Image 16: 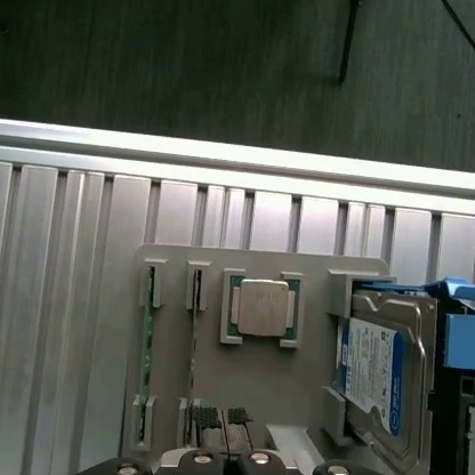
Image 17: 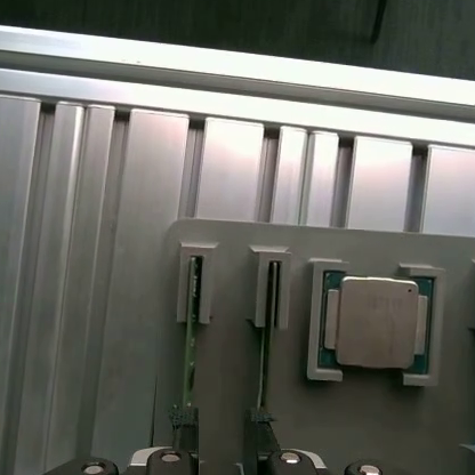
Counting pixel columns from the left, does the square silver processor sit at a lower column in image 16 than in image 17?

yes

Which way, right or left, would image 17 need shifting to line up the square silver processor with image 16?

left

